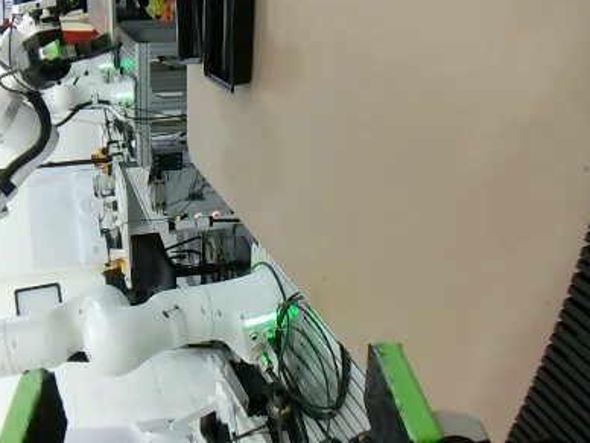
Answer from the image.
Prompt: How far from the camera would you say the spot at <345, 364> is?
(A) 86 centimetres (B) 313 centimetres (C) 133 centimetres (D) 204 centimetres
Response: (A) 86 centimetres

Prompt: How far from the camera would you say the spot at <513, 142> is?
(A) 33 centimetres (B) 15 centimetres
Response: (A) 33 centimetres

Prompt: How far from the camera would you say the spot at <339, 388> is?
(A) 89 centimetres (B) 170 centimetres
Response: (A) 89 centimetres

